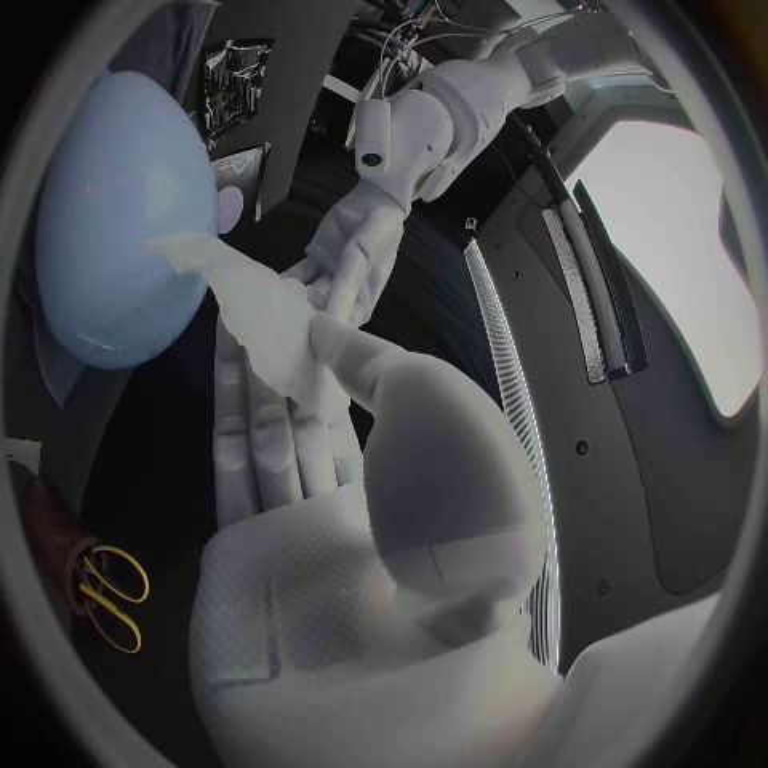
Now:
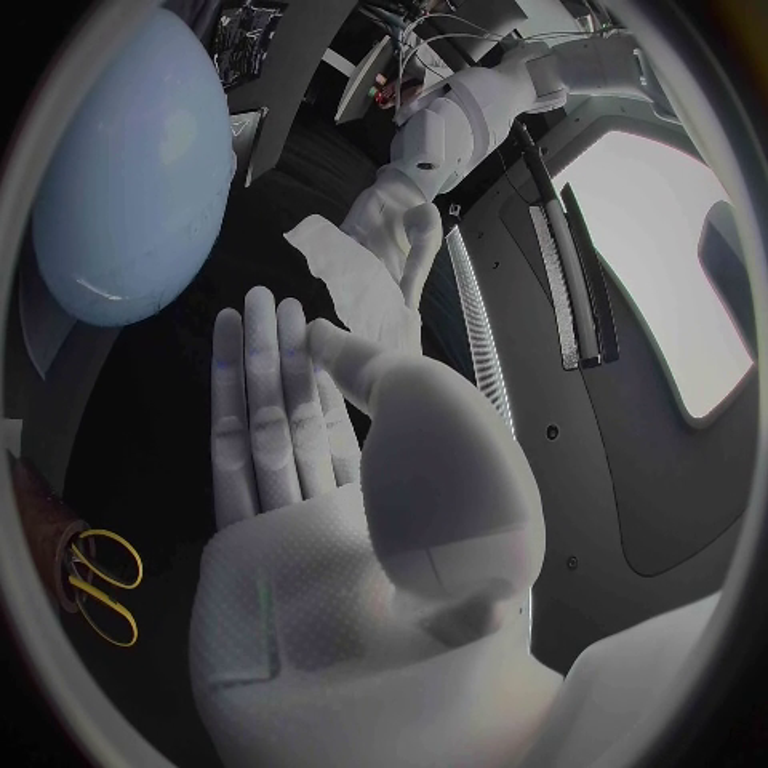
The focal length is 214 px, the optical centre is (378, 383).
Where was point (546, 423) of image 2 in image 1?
[575, 438]
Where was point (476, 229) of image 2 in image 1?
[493, 241]
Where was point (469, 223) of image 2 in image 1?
[486, 235]
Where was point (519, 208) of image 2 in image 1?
[534, 215]
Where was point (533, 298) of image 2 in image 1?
[556, 307]
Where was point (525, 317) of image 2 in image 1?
[549, 327]
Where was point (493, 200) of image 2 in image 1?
[509, 210]
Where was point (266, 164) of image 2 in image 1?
[275, 196]
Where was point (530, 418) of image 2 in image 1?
[558, 434]
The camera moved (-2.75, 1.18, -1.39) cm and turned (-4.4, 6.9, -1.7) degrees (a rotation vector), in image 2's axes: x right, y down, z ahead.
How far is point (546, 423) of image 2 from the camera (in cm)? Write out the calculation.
Match in image 1: (575, 438)
Lens distortion: too large to triangulate
Depth by eye ≈ 109.9 cm
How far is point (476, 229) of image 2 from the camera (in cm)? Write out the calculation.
Match in image 1: (493, 241)
Lens distortion: too large to triangulate
Depth by eye ≈ 209.0 cm
